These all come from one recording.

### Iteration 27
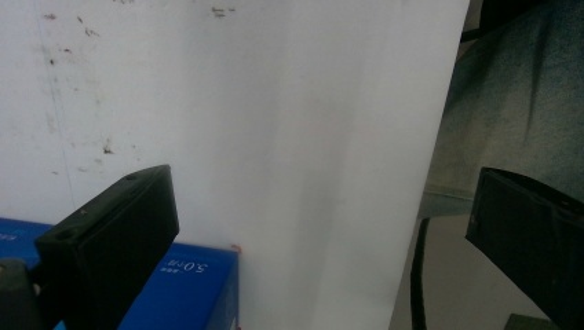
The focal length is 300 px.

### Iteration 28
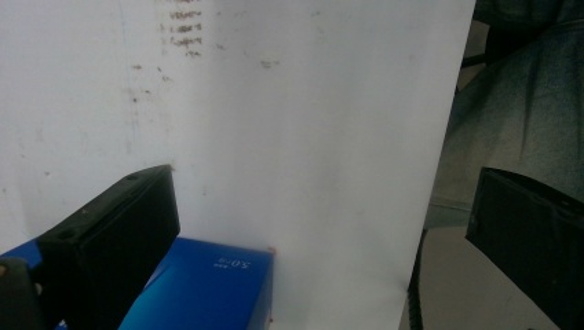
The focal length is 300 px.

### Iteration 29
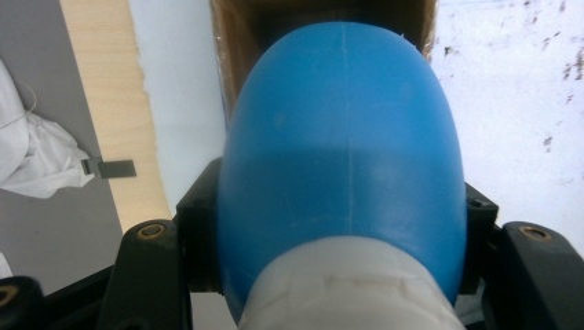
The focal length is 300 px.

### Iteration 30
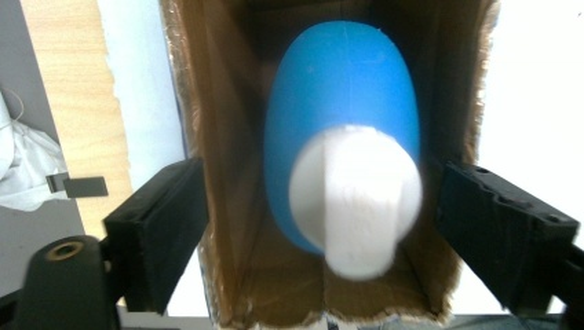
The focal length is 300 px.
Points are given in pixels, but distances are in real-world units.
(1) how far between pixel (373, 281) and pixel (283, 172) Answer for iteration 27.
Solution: 12.3 cm
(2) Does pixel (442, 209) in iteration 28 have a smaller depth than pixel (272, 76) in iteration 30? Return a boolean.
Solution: False
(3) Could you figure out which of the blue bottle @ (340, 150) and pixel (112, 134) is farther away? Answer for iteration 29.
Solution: Pixel (112, 134)
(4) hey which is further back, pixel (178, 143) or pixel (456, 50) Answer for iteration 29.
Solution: Pixel (178, 143)
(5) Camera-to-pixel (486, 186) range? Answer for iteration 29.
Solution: 31.8 cm
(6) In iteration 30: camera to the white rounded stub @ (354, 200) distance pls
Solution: 7.5 cm
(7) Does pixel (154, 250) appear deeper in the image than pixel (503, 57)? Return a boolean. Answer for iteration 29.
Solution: False
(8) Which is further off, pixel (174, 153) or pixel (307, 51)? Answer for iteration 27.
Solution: Pixel (174, 153)
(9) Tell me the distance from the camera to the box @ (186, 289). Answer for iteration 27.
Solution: 21.7 cm
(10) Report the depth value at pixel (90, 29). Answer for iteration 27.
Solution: 21.2 cm
